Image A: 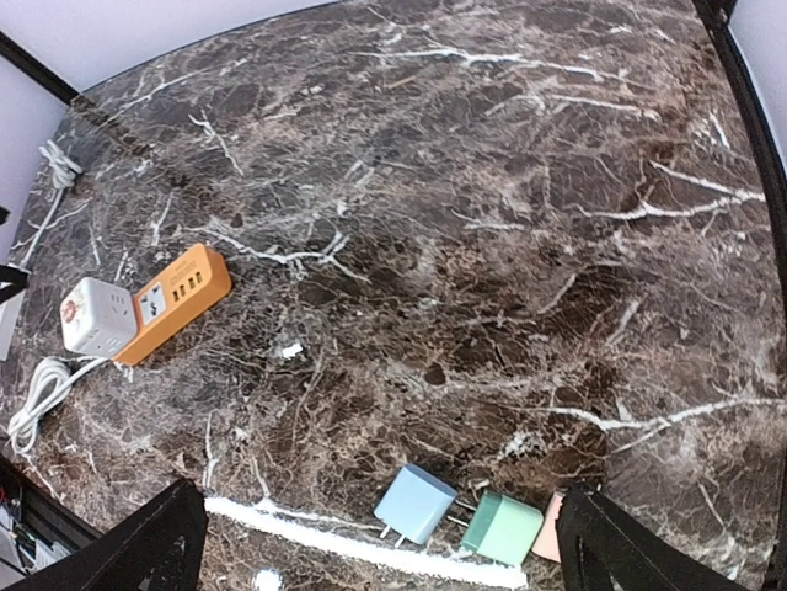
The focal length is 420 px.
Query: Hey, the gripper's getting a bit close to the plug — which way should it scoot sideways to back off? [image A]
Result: Right
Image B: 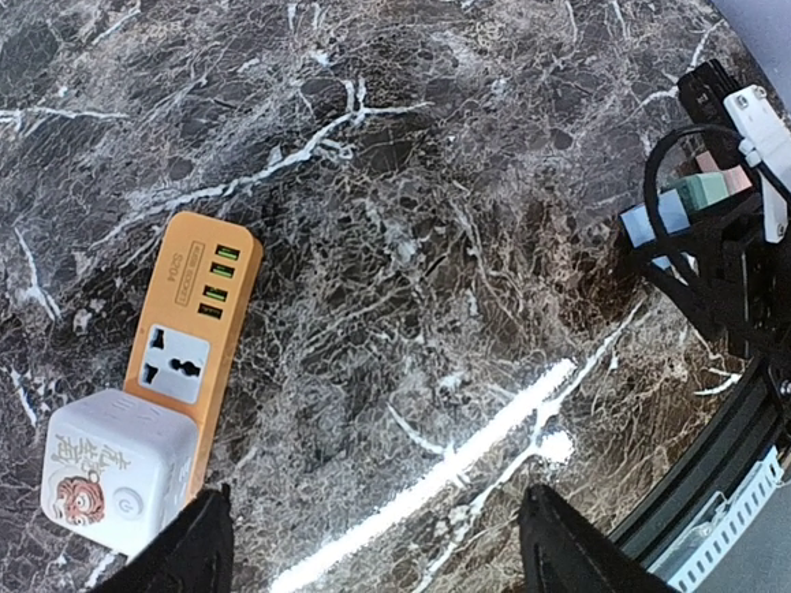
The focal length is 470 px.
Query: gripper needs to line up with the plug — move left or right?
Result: Left
